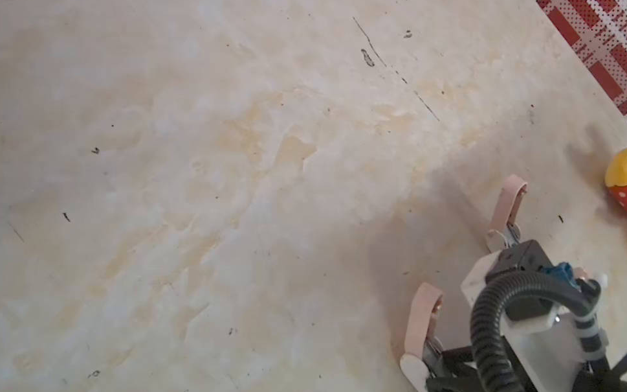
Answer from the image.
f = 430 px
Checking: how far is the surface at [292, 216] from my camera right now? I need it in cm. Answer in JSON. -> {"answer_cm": 37.5}
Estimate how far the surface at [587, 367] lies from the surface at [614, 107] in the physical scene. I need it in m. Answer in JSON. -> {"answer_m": 0.531}
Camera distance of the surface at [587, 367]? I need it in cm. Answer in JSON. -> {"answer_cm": 23.8}
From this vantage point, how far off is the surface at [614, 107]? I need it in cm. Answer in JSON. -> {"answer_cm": 60.5}
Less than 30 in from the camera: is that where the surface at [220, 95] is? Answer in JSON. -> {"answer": true}
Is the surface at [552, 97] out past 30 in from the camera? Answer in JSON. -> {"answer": false}
